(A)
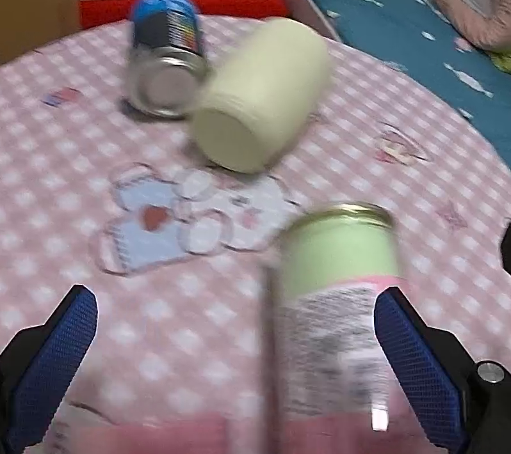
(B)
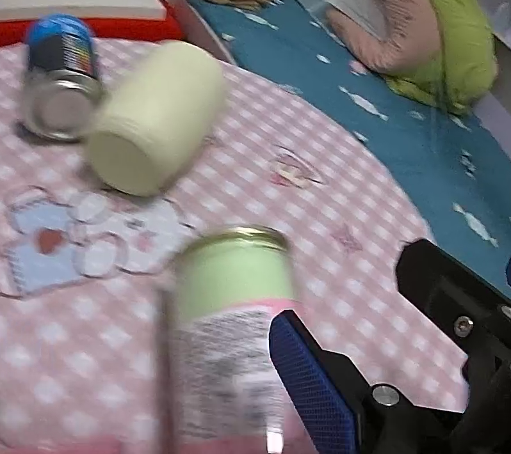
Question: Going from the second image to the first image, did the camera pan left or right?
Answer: left

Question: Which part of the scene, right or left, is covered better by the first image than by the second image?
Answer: left

